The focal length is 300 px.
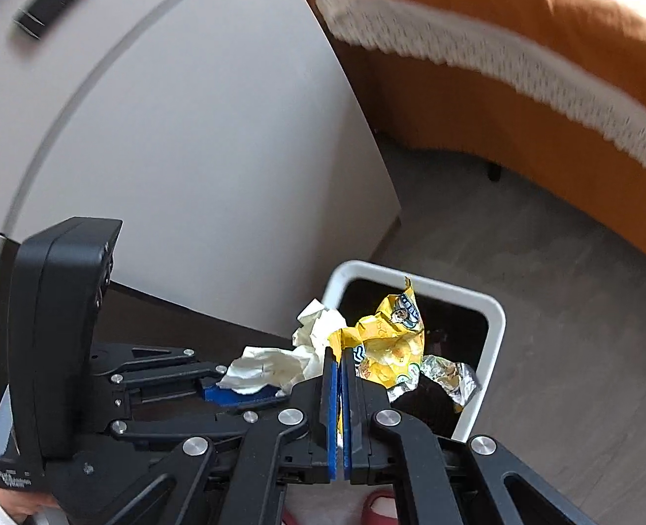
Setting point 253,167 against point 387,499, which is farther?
point 387,499

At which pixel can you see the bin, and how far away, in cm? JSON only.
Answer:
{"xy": [492, 326], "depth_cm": 27.1}

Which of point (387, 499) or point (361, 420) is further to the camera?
point (387, 499)

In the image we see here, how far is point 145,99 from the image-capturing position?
17.8 centimetres

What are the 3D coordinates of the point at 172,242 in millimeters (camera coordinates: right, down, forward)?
(-142, -21, 260)

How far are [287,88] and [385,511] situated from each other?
69.3 cm

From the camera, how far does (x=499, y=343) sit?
0.26 meters

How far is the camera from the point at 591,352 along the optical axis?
401 millimetres

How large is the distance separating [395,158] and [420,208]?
0.17 m

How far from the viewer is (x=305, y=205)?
380 mm

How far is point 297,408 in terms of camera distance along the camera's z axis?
0.279 feet

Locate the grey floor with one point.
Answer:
(611, 356)

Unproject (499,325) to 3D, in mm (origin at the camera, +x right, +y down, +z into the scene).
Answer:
(180, 62, 267)

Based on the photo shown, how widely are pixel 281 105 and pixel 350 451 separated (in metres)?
0.30

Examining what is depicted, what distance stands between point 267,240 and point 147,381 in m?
0.24

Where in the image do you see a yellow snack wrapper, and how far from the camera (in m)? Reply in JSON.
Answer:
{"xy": [390, 341], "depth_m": 0.135}

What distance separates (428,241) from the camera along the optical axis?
64.1 centimetres

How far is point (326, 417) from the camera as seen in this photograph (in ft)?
0.26

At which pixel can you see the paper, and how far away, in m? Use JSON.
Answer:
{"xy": [281, 360], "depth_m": 0.155}

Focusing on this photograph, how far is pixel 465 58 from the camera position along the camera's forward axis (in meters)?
0.29

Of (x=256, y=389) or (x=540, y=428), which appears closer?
(x=256, y=389)
